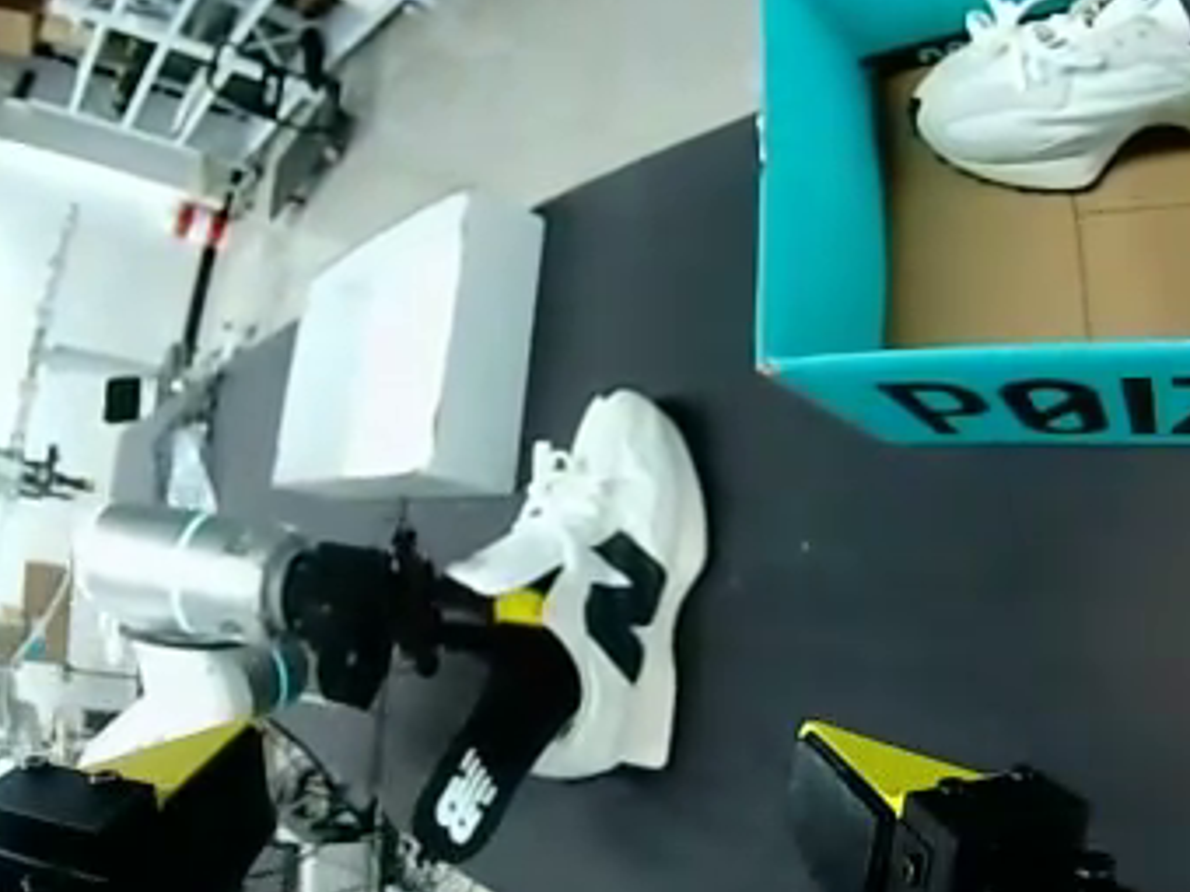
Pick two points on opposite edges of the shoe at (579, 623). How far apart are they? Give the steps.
Physical size ≈ 25.9 cm
Opposite edges: (579, 428), (579, 778)
Apparent size = 778 - 428 = 350 px
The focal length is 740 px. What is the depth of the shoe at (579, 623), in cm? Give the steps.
Distance = focal length × physical size / apparent size = 740 × 25.9 / 350 = 54.8 cm
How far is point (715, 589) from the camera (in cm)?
51.9
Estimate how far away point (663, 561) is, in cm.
50.7
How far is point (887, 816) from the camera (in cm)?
7.6
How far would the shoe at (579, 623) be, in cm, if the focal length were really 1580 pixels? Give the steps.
Distance = focal length × physical size / apparent size = 1580 × 25.9 / 350 = 116.9 cm
